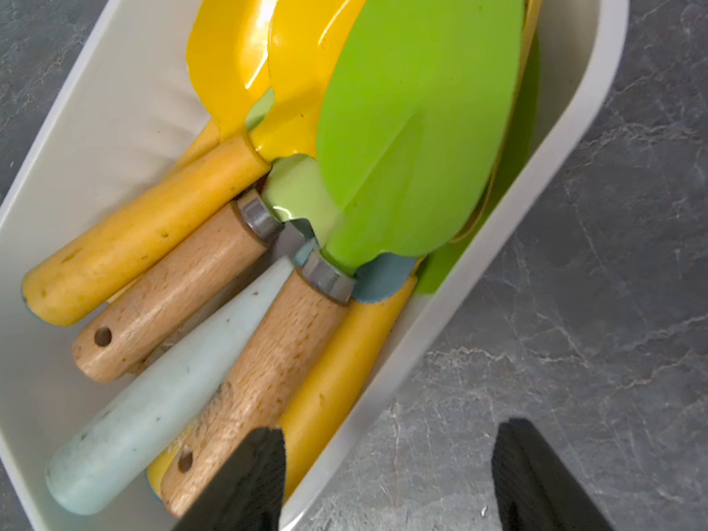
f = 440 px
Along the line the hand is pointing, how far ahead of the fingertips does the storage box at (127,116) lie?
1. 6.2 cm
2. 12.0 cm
2.
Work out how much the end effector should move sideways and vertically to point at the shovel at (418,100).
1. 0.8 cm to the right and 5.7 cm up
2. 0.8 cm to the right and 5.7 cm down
1.
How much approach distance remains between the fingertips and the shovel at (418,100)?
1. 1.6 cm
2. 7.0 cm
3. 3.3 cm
2.
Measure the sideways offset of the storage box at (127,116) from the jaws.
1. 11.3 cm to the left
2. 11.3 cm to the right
1.
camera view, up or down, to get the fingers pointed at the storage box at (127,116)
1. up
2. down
1.
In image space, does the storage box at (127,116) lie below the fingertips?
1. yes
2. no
2.
